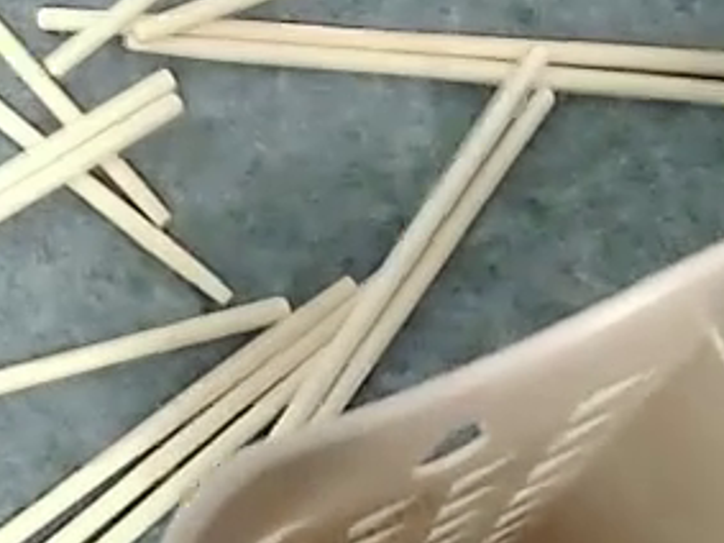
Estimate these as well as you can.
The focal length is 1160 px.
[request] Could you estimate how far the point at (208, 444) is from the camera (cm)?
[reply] Approximately 25.3 centimeters
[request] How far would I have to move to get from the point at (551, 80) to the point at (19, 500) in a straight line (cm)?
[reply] Approximately 15.0 centimeters
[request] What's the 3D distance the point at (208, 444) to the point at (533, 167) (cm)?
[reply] Approximately 9.5 centimeters
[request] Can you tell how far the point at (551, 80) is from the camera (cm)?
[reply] Approximately 26.9 centimeters
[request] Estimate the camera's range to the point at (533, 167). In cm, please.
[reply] Approximately 26.8 centimeters
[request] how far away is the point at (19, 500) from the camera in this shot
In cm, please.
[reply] Approximately 24.8 centimeters
